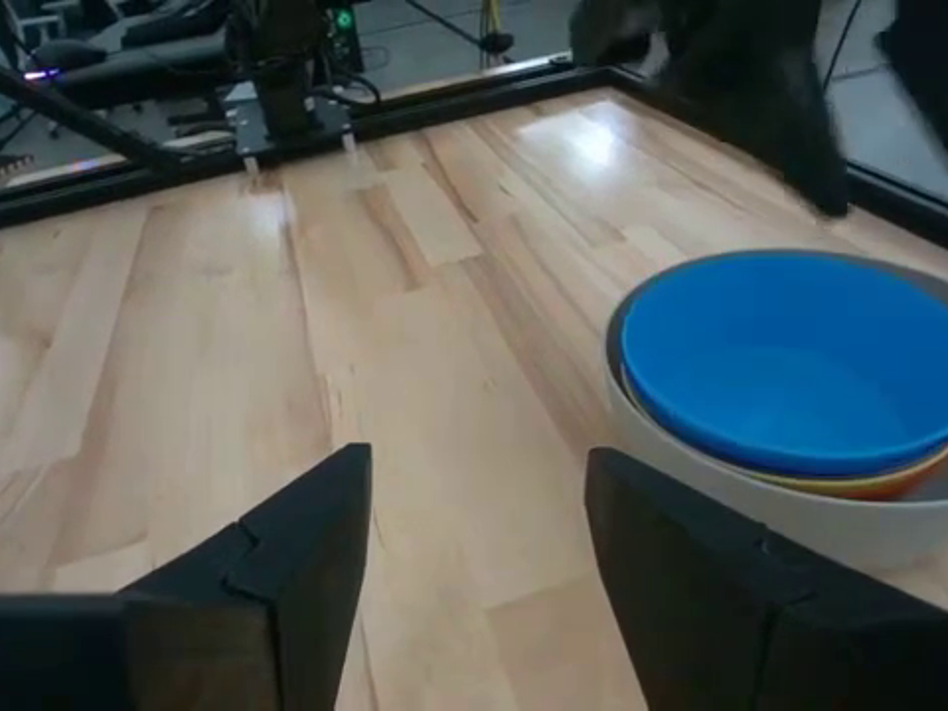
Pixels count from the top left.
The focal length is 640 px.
> how far away is the yellow bowl at (881,482) from the camera in this shot
It's 20.0 centimeters away.
> My hand camera: how far up or down to the yellow bowl at (881,482) from my aim?
That's 5.1 centimeters down, gripper frame.
> From the wrist camera view, how far is the grey bowl at (832,522) from the fingertips?
Around 15.1 centimeters, I'd say.
> left/right distance from the fingertips to the yellow bowl at (881,482)
Best guess: 13.1 centimeters to the right.
